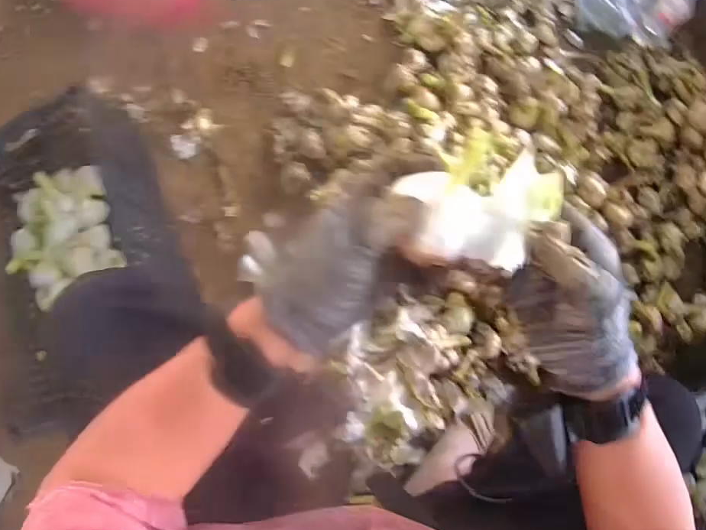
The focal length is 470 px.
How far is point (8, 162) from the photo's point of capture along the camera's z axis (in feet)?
1.822

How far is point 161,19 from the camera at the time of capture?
2.435 feet

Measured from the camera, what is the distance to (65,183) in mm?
637

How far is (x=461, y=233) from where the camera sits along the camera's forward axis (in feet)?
0.846

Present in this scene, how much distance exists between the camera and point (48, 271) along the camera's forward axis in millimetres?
588

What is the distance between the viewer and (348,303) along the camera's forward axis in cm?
27.0

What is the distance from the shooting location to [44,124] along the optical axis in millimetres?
549

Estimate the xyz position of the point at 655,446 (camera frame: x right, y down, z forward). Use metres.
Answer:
(0.221, 0.136, 0.273)

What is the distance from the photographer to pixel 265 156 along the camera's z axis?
0.719 meters

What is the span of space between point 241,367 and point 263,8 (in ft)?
2.366

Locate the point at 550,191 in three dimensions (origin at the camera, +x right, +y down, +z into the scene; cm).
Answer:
(11.6, -4.1, 25.6)

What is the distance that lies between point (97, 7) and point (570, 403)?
977 mm

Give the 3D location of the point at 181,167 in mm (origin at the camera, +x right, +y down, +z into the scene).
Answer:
(-277, -157, 717)

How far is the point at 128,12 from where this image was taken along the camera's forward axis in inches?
28.77
